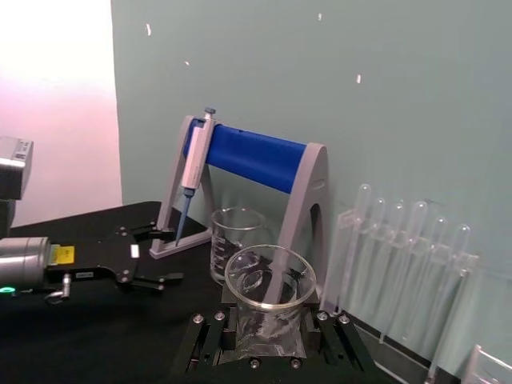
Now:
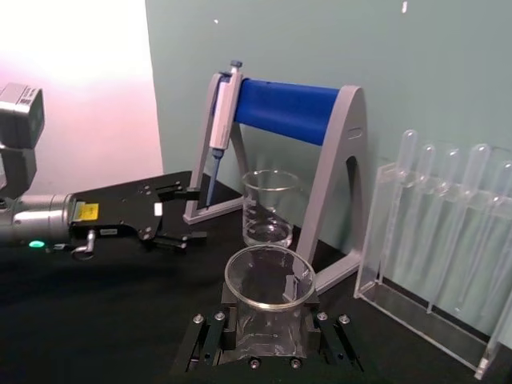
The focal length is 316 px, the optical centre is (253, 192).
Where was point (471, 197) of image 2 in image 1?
[414, 244]
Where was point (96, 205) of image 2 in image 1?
[71, 247]
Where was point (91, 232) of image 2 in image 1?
[67, 276]
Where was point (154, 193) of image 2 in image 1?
[130, 234]
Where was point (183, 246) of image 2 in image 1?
[160, 287]
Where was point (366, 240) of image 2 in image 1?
[327, 277]
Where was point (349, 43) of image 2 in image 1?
[312, 102]
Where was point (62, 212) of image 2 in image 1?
[37, 257]
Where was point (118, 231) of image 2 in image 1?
[94, 274]
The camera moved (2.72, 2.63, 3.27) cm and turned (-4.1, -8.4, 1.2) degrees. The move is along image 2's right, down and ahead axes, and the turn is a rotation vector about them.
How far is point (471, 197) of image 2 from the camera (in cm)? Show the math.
Match in image 1: (414, 244)
Lens distortion: small
With the camera's turn undone = (414, 244) rotated by (4.1, 8.4, -1.2) degrees = (477, 221)
Parallax in y = 221 − 197 = 24 px
Pixels from centre = 221 − 192 = 29 px
Depth = (focal length × move down − pixels from centre × move ahead) / parallax = (316 × 2.63 − 29 × 3.27) / 24 = (831.08 − 94.83) / 24 = 736.25 / 24 = 30.7 cm
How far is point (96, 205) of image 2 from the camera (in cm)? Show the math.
Match in image 1: (71, 247)
Lens distortion: small
With the camera's turn undone = (71, 247) rotated by (4.1, 8.4, -1.2) degrees = (131, 224)
Parallax in x = 131 − 96 = 35 px
Pixels from centre = 131 − 253 = -122 px
Depth = (focal length × move right − pixels from centre × move ahead) / parallax = (316 × 2.72 − (-122) × 3.27) / 35 = (859.52 − (-398.94)) / 35 = 1258.46 / 35 = 36.0 cm
